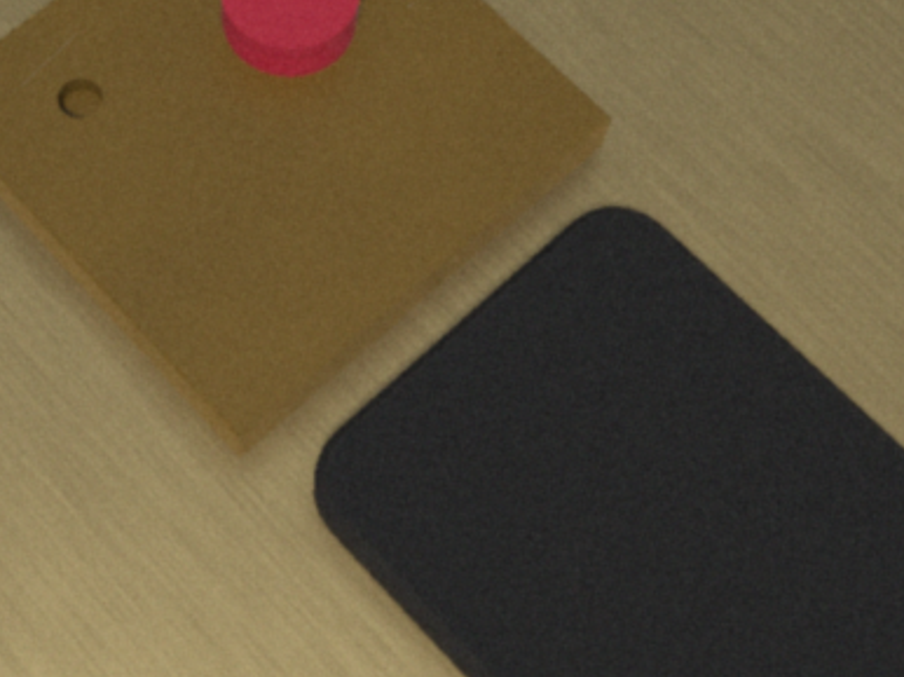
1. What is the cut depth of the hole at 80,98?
About 0.4 centimetres
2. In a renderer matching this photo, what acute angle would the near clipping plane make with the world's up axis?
About 69°
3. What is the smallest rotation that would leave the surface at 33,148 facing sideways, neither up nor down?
About 90°
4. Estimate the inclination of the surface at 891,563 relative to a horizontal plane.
About 0°
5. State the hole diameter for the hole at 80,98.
About 0.7 centimetres
